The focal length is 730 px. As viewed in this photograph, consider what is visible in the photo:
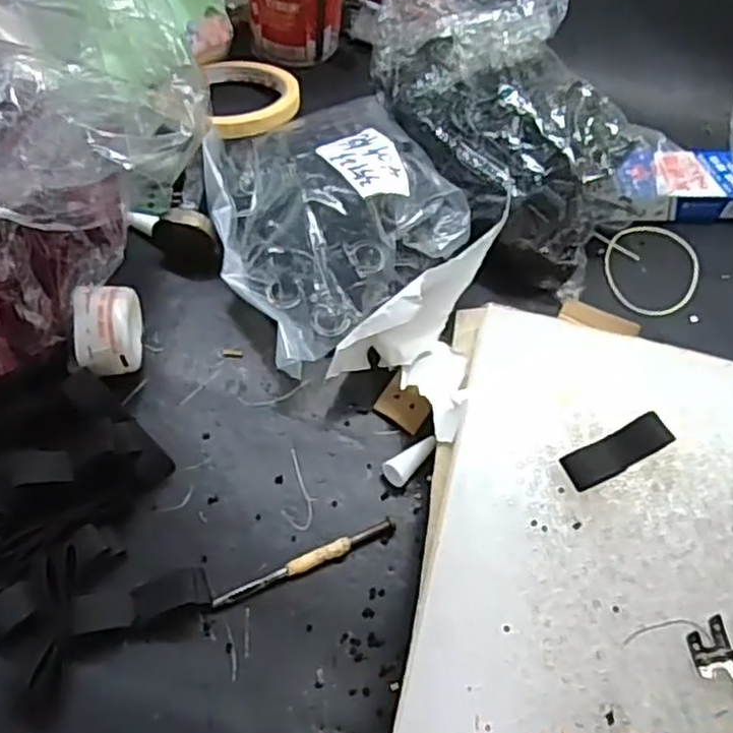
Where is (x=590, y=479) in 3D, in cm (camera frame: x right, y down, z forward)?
(10.1, 5.1, 33.1)

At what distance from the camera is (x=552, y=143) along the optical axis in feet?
1.352

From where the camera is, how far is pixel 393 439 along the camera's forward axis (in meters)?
0.390

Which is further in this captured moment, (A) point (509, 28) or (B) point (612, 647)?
(A) point (509, 28)

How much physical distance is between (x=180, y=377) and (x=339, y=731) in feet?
0.634

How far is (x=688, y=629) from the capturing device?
0.308 m

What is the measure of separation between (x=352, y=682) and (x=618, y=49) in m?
0.463

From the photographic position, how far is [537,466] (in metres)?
0.339

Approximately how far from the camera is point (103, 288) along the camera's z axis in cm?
36.7

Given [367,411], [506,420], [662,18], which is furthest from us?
[662,18]

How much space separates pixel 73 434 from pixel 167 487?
0.173ft

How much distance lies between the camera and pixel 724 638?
30.7cm

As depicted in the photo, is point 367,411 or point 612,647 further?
point 367,411

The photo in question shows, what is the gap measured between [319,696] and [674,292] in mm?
315

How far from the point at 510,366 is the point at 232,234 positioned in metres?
0.175

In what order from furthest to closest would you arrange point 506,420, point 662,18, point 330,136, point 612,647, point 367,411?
point 662,18
point 330,136
point 367,411
point 506,420
point 612,647

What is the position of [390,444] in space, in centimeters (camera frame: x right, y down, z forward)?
(1.3, 4.2, 38.9)

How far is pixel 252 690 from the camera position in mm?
323

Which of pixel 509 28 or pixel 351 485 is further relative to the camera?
pixel 509 28

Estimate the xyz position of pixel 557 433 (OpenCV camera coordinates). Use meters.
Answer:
(0.091, 0.032, 0.349)

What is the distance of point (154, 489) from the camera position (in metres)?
0.362

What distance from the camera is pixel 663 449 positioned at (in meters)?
0.351
